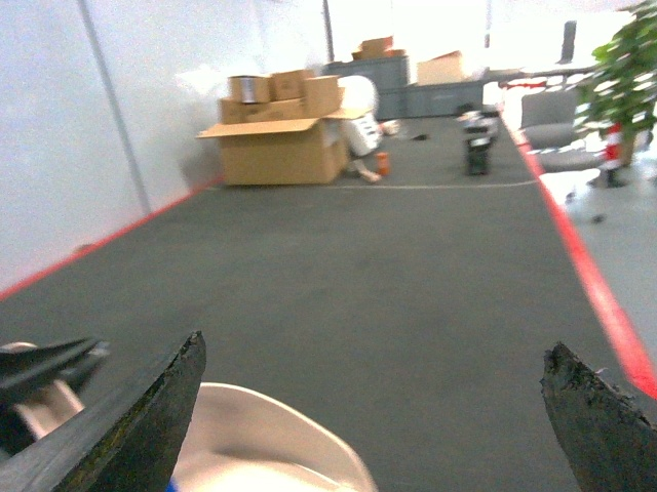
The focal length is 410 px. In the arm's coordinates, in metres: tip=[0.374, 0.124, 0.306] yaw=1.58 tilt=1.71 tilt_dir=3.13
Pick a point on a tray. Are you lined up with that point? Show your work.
Tray: pixel (268, 441)
Spot straight below the gripper: below the picture
Error right in the picture: about -0.081 m
Error up in the picture: about 0.137 m
Picture right, in the arm's axes = (cos(yaw), sin(yaw)) = (cos(1.58), sin(1.58)) = (-0.009, 1.000)
Picture up, in the arm's axes = (-sin(yaw), cos(yaw)) = (-1.000, -0.009)
Move = error right * picture right + error up * picture up = -0.081 * (-0.009, 1.000) + 0.137 * (-1.000, -0.009) = (-0.136, -0.082) m
New position = tip + move = (0.374, 0.124) + (-0.136, -0.082) = (0.238, 0.042) m
Distance to move = sqrt((-0.136)^2 + (-0.082)^2) = 0.159 m
Lined up (within 0.02 m)? 0.159 >= 0.02, so no
